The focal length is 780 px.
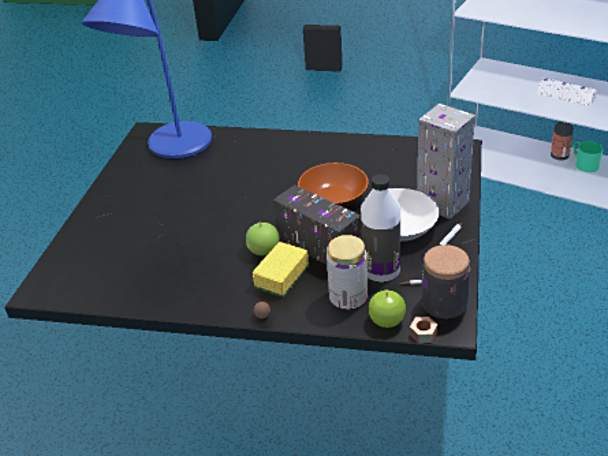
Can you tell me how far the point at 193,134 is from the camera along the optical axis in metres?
1.791

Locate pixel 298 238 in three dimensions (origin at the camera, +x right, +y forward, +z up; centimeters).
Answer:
(-1.0, 145.3, -1.9)

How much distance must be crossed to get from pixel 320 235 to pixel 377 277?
127 mm

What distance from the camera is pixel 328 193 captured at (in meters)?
1.602

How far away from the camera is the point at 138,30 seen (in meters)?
1.532

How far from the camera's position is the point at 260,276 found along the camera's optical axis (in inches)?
53.97

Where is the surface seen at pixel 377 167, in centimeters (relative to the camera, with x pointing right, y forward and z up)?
(15.9, 167.1, 13.1)

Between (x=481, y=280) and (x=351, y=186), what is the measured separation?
891 mm

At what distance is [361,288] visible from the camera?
1316 mm

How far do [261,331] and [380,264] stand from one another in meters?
0.236

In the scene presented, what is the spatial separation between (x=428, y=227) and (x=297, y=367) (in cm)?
83.1

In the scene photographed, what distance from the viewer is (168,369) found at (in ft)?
7.088

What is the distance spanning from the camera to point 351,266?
1.278 m

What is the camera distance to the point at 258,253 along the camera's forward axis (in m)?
1.445

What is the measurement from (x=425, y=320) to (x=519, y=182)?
156.5 cm

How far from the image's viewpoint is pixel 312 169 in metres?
1.612

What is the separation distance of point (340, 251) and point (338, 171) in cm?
37.6

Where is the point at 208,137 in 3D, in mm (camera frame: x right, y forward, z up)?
(-217, 1779, 207)
